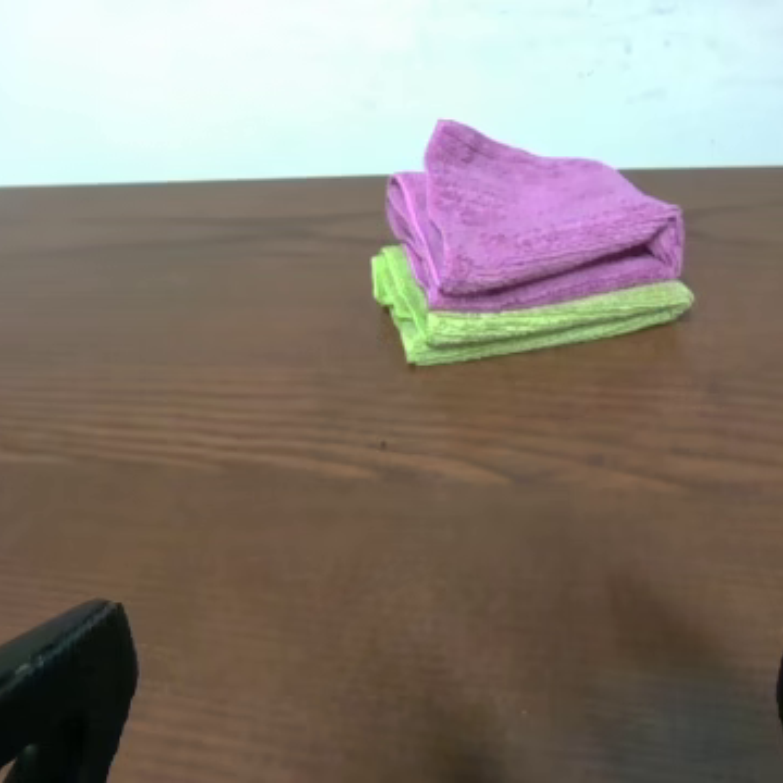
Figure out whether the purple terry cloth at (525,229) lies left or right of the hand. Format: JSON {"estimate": "right"}
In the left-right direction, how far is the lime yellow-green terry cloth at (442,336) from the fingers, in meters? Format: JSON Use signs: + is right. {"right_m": -0.005}
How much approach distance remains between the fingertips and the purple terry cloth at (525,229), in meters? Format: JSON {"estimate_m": 0.298}
